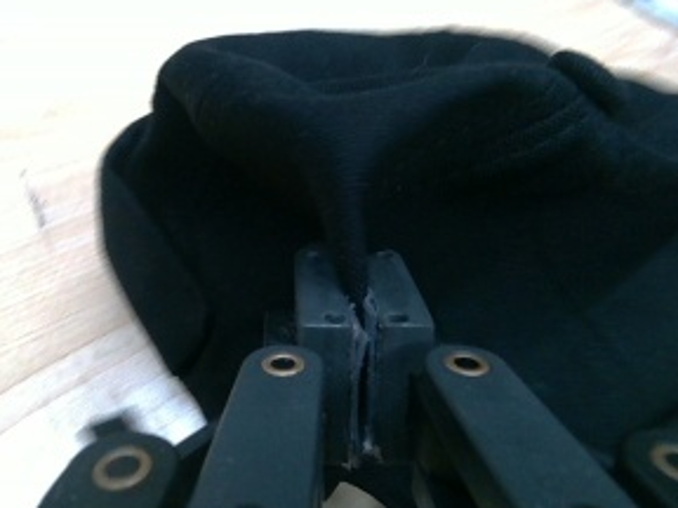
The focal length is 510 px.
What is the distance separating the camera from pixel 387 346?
0.080m

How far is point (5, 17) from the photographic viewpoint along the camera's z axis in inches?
9.09

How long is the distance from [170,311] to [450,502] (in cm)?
10.4

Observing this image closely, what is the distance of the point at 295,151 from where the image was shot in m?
0.101

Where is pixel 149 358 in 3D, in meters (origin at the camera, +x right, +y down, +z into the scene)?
(-0.062, 0.034, 0.160)

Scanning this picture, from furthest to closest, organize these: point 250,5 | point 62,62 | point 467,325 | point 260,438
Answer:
1. point 250,5
2. point 62,62
3. point 467,325
4. point 260,438

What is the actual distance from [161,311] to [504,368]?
111 mm

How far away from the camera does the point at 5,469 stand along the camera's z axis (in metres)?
0.138

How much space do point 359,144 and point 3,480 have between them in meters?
0.137

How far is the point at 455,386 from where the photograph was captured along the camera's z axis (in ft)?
0.225

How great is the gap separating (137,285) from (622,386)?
0.160 meters

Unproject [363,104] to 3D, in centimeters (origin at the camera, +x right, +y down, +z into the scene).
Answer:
(0.5, -3.1, 10.6)

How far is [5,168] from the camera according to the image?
18.9cm

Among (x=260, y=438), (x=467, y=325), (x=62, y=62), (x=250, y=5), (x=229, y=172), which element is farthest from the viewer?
(x=250, y=5)

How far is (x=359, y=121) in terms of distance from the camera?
103 millimetres

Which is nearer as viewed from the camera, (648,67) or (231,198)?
(231,198)

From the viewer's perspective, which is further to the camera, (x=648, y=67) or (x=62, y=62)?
(x=648, y=67)

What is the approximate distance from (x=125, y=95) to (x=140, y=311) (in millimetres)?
109

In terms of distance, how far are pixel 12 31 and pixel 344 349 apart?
245 mm

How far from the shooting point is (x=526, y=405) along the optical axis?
6.5 cm

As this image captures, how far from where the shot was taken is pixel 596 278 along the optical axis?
0.186 metres

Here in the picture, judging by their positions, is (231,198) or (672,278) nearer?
(231,198)

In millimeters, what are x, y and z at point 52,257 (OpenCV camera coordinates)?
(-102, 1, 173)
